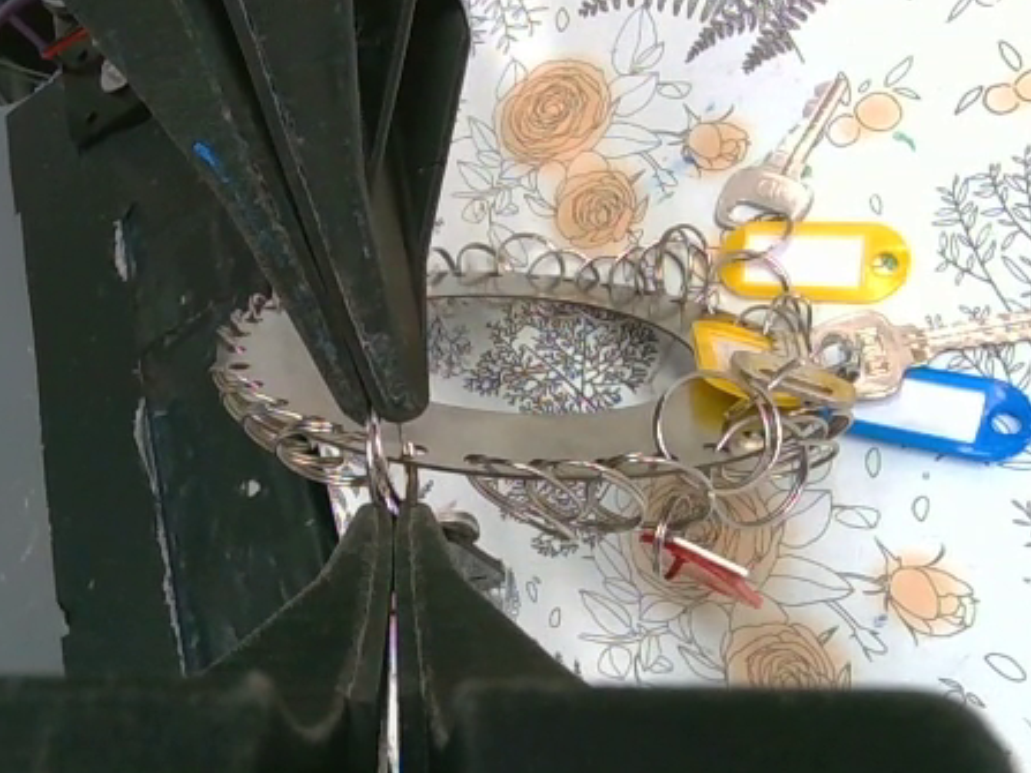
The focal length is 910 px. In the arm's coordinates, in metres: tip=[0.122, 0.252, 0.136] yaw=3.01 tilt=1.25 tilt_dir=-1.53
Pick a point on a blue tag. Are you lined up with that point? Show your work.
Blue tag: pixel (981, 418)
Where the gripper would land if it went straight down: (601, 606)
Error right in the image: about 0.099 m
Error up in the image: about 0.039 m
Image right, in the arm's axes = (cos(yaw), sin(yaw)) = (cos(3.01), sin(3.01)) = (-0.991, 0.131)
Image up, in the arm's axes = (-sin(yaw), cos(yaw)) = (-0.131, -0.991)
Move = error right * image right + error up * image up = 0.099 * (-0.991, 0.131) + 0.039 * (-0.131, -0.991) = (-0.103, -0.026) m
Goal = tip + move = (0.122, 0.252) + (-0.103, -0.026) = (0.019, 0.226) m
Distance to move = sqrt((-0.103)^2 + (-0.026)^2) = 0.106 m
Lined up (within 0.02 m)? 0.106 >= 0.02, so no
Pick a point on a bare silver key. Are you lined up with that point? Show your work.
Bare silver key: pixel (882, 349)
Where the gripper would land if it went straight down: (601, 606)
Error right in the image: about 0.080 m
Error up in the image: about 0.060 m
Image right, in the arm's axes = (cos(yaw), sin(yaw)) = (cos(3.01), sin(3.01)) = (-0.991, 0.131)
Image up, in the arm's axes = (-sin(yaw), cos(yaw)) = (-0.131, -0.991)
Move = error right * image right + error up * image up = 0.080 * (-0.991, 0.131) + 0.060 * (-0.131, -0.991) = (-0.087, -0.049) m
Goal = tip + move = (0.122, 0.252) + (-0.087, -0.049) = (0.035, 0.203) m
Distance to move = sqrt((-0.087)^2 + (-0.049)^2) = 0.100 m
Lined up (within 0.02 m)? 0.100 >= 0.02, so no
